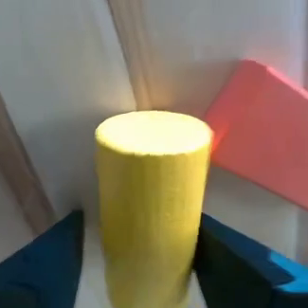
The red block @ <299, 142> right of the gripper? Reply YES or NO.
YES
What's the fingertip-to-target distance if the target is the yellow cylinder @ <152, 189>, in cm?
4.0 cm from the fingertips.
